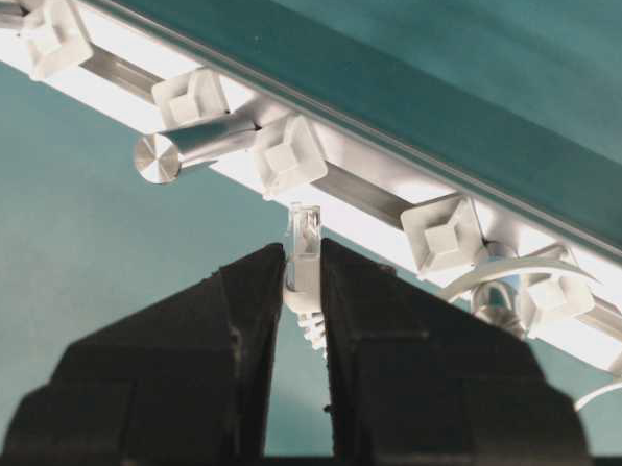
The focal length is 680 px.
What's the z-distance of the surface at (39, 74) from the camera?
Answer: 8.3 in
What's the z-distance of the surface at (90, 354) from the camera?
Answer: 3.3 in
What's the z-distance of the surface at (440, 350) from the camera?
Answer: 3.5 in
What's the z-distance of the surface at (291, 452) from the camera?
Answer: 10.2 in
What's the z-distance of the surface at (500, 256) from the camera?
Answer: 7.1 in
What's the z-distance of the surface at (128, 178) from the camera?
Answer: 9.9 in
